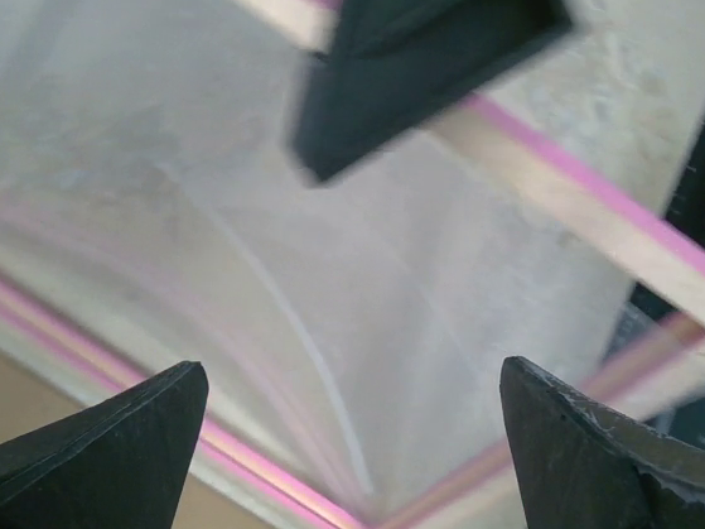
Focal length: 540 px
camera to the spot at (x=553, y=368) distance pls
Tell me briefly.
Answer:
The spot at (x=553, y=368) is at a depth of 45.4 cm.
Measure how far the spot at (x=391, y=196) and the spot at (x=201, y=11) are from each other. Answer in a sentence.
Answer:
The straight-line distance between the spot at (x=391, y=196) and the spot at (x=201, y=11) is 22.9 cm.
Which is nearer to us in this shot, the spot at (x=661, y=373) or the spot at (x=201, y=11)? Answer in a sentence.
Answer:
Between the spot at (x=661, y=373) and the spot at (x=201, y=11), the one more in the foreground is the spot at (x=661, y=373).
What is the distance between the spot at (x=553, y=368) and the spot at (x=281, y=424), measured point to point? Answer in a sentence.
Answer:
The straight-line distance between the spot at (x=553, y=368) and the spot at (x=281, y=424) is 23.2 cm.
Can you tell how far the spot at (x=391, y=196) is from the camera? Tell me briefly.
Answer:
The depth of the spot at (x=391, y=196) is 46.6 cm.
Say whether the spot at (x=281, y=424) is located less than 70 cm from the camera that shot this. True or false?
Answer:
true
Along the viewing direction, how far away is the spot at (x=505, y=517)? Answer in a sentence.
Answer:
The spot at (x=505, y=517) has a depth from the camera of 42.8 cm.
